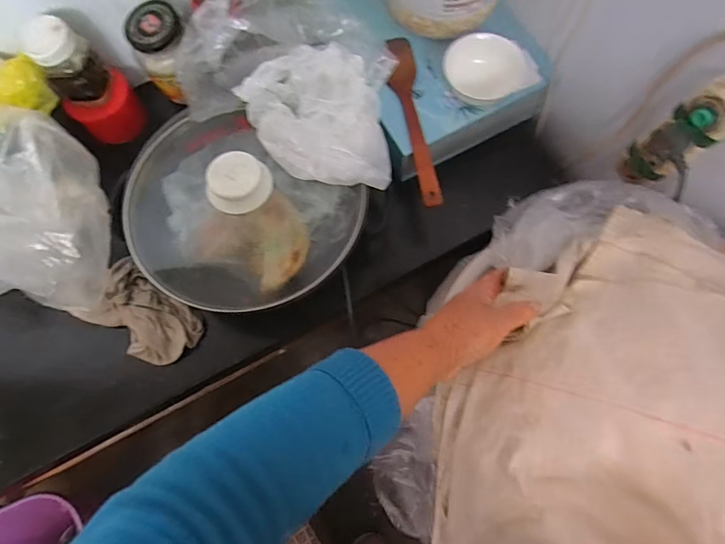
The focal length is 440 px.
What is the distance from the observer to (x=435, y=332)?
1.283 ft

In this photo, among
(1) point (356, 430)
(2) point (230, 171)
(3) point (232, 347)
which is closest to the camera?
(1) point (356, 430)

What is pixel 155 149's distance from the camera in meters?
0.634

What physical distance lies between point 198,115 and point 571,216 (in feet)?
1.688

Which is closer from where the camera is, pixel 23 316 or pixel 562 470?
pixel 562 470

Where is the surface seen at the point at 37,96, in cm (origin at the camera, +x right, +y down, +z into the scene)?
(-47.2, -25.4, 63.7)

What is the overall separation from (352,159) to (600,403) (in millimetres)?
362

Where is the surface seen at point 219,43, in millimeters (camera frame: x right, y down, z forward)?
(-178, -285, 547)

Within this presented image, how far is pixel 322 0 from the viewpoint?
620 millimetres

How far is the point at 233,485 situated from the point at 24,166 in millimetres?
543

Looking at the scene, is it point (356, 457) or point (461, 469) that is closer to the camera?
point (356, 457)

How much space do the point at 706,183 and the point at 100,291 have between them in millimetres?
1056

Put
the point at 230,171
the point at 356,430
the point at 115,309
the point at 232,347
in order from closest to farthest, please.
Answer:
the point at 356,430 < the point at 230,171 < the point at 115,309 < the point at 232,347

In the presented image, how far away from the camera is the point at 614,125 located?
0.673 metres

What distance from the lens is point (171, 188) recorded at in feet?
1.961

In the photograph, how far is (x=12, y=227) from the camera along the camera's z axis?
1.838ft

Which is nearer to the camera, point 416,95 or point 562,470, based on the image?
point 562,470

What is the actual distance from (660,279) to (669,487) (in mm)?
195

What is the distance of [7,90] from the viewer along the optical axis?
2.085ft

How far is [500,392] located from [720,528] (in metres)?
0.205

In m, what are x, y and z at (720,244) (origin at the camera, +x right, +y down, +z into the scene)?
(0.397, -0.031, 0.486)

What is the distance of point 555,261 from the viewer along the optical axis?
0.471 metres

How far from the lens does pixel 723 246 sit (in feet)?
1.588
